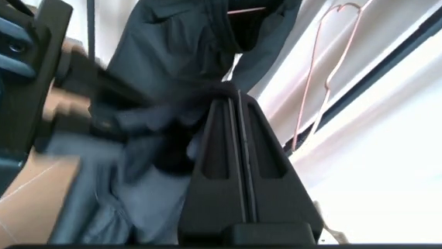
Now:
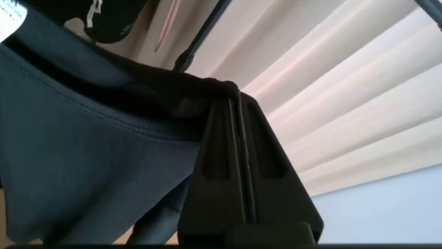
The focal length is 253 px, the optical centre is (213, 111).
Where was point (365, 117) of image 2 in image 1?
out of view
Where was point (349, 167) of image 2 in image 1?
out of view
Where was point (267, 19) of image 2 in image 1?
[383, 104]
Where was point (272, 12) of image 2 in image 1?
[390, 97]
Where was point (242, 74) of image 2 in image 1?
[348, 156]
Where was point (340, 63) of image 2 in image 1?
out of view
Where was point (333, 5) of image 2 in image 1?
out of view
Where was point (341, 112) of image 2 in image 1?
out of view
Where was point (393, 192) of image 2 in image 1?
out of view
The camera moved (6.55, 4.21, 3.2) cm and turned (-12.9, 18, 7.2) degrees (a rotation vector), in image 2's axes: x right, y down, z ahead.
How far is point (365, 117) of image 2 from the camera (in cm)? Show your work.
Match in image 1: out of view, so can't triangulate
Estimated depth ~ 88.9 cm
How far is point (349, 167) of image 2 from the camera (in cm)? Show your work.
Match in image 1: out of view, so can't triangulate
Estimated depth ~ 112.5 cm
